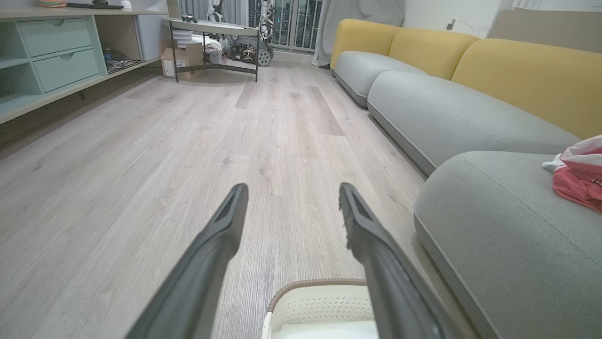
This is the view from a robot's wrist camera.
**Question:** i need the depth for the point at (517, 204)
**Answer:** 0.44 m

**Question:** i need the depth for the point at (297, 79)
**Answer:** 2.60 m

**Question:** i need the depth for the point at (369, 134)
**Answer:** 1.51 m

**Question:** i need the depth for the point at (97, 139)
**Answer:** 1.07 m

**Question:** i need the depth for the point at (115, 44)
**Answer:** 1.64 m

**Question:** i need the depth for the point at (293, 36)
**Answer:** 3.62 m

**Question:** How far back from the lens is the point at (472, 119)?
**Answer:** 0.90 m

